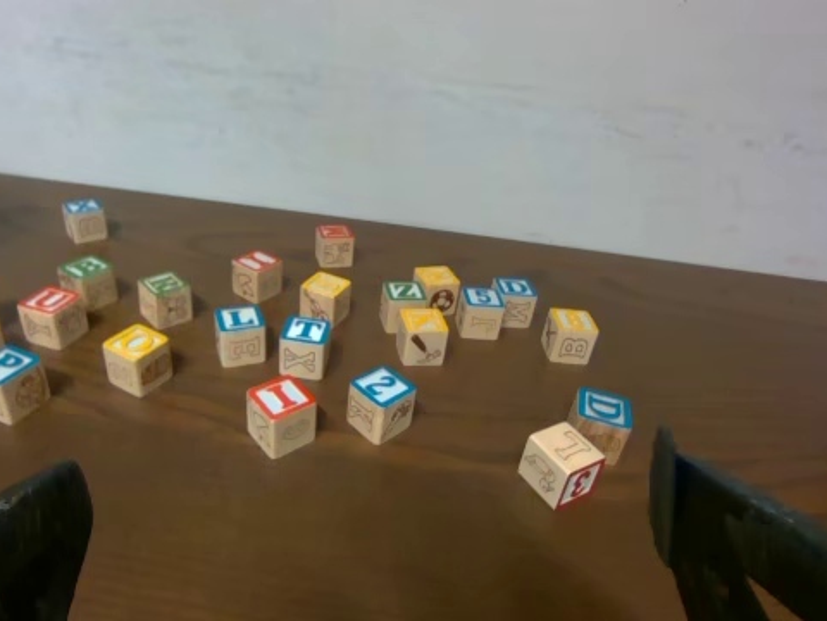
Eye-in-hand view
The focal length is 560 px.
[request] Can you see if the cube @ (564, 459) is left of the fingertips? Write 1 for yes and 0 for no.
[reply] 0
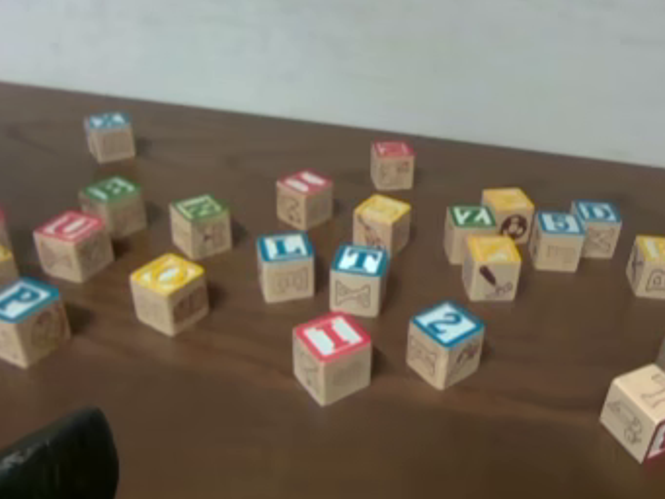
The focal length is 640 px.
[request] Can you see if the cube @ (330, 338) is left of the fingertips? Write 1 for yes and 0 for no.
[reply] 1
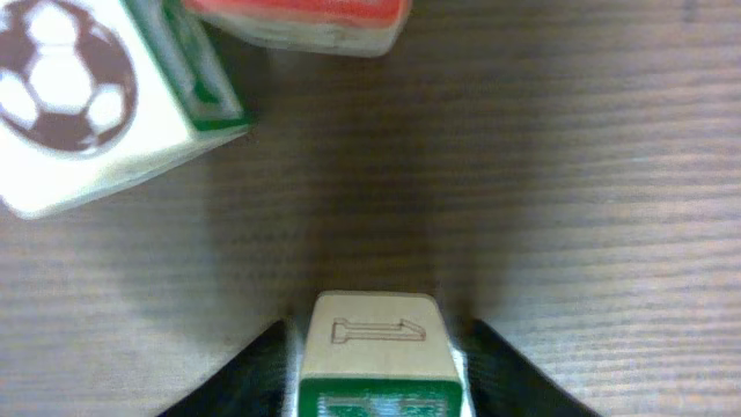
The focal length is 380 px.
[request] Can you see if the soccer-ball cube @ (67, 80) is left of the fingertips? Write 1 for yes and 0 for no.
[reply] 1
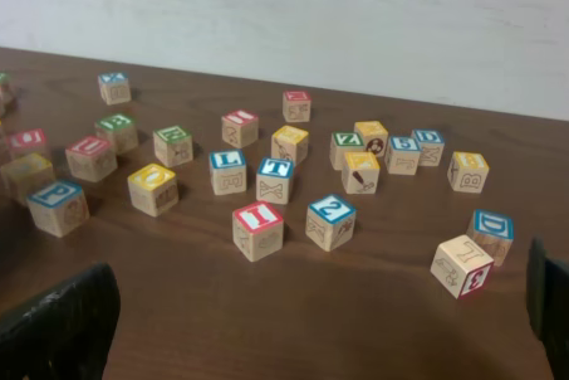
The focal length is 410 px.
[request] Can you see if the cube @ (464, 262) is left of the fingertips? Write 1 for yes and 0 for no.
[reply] 0
